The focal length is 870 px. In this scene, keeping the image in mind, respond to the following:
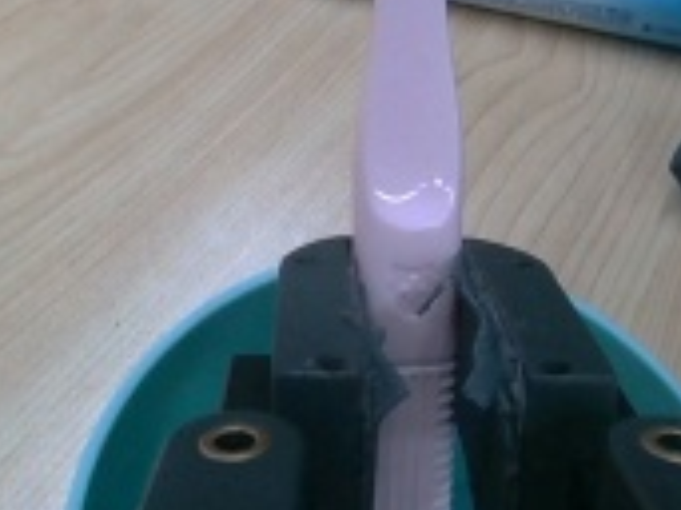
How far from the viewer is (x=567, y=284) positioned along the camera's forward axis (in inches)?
10.02

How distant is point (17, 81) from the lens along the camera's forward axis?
0.903 feet

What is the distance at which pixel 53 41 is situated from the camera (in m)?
0.29

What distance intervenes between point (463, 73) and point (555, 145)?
0.04m

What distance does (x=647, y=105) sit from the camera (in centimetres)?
30.4

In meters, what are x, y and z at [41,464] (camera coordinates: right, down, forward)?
(-0.072, 0.050, 0.204)

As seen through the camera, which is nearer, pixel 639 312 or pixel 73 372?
pixel 73 372

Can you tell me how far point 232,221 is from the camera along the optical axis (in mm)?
254

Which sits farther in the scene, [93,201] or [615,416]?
[93,201]

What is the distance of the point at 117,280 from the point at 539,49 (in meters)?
0.17

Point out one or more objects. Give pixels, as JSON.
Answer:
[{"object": "pink toothbrush", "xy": [404, 129]}]

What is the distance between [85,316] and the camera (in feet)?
0.75

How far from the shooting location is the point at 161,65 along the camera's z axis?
0.29m

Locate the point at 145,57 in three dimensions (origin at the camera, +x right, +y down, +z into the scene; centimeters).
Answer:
(-6.3, -6.4, 28.8)

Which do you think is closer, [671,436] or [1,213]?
[671,436]

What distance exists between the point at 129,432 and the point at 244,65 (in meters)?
0.20

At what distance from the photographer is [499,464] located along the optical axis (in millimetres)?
82

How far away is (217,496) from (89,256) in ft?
0.60
